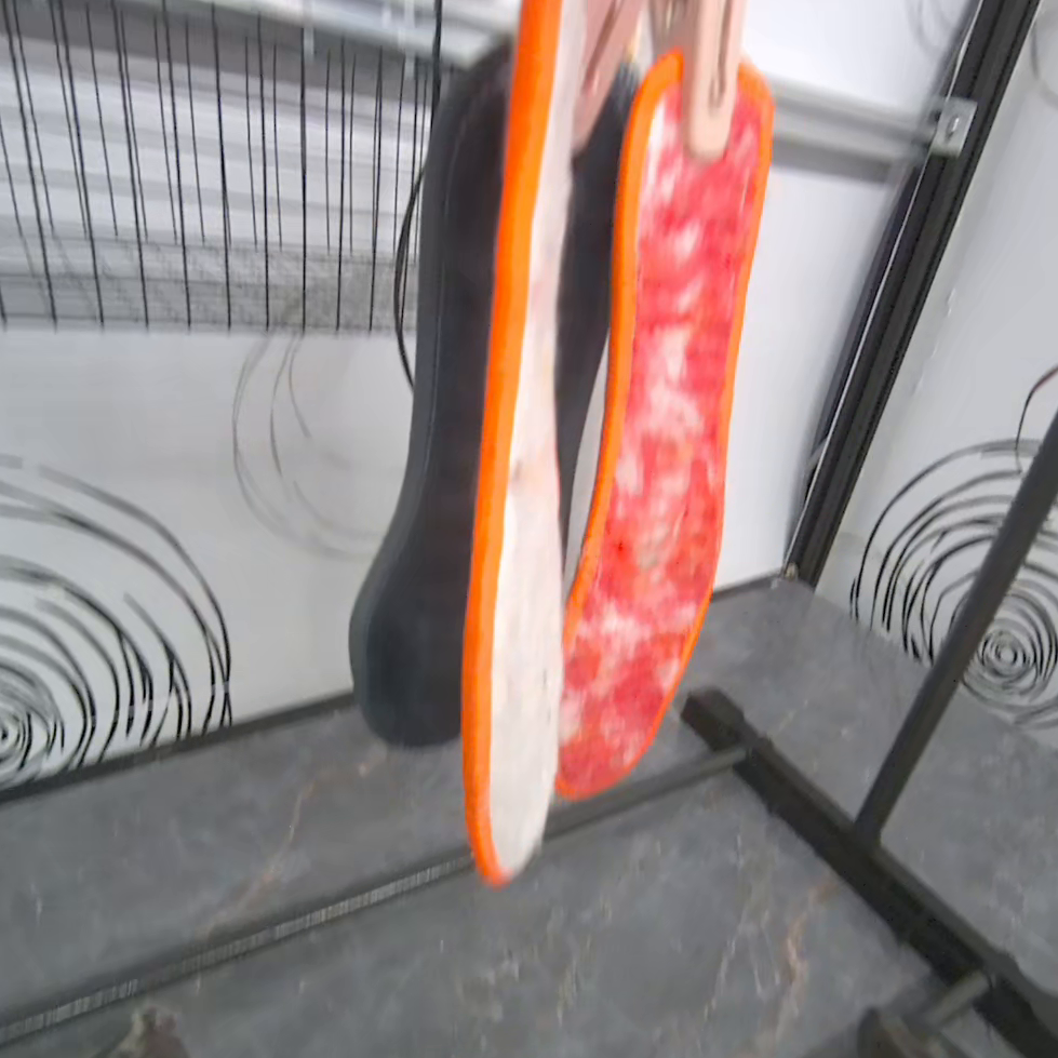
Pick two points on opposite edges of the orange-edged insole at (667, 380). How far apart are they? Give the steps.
Physical size: about 21.5 cm
Edges: (617, 781), (696, 159)
Apparent size = sqrt((696 - 617)^2 + (781 - 159)^2) = 627 px
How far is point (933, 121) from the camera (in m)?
0.59
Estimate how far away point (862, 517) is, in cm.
76.9
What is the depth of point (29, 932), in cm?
37.5
